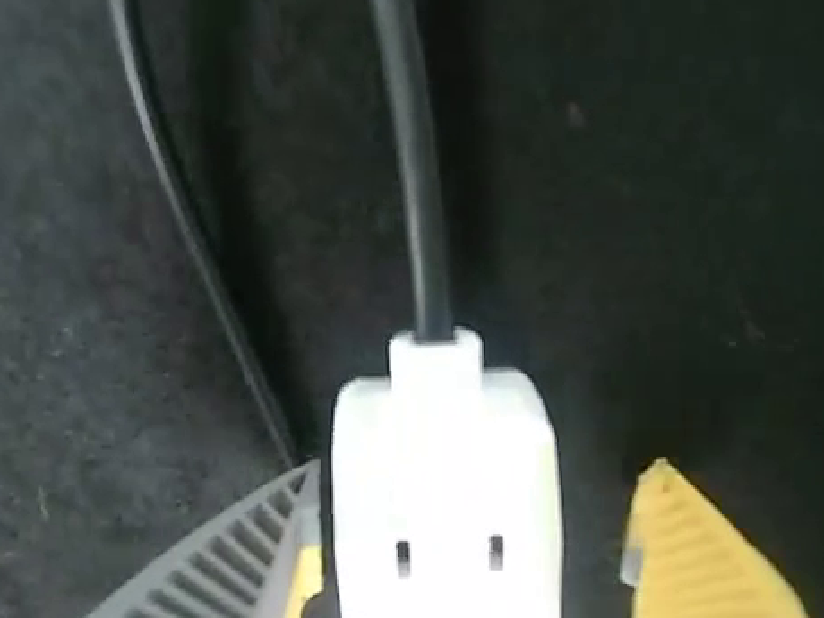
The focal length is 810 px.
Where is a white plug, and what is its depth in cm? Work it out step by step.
Location: (446, 470)
Edges: (336, 536), (561, 523)
Apparent size = sqrt((561 - 336)^2 + (536 - 523)^2) = 225 px
Actual size: about 2.9 cm
Distance from the camera = focal length * actual size / apparent size = 810 * 2.9 / 225 = 10.4 cm
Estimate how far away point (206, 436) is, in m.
0.123
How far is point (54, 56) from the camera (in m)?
0.103
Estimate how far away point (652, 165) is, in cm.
10.6
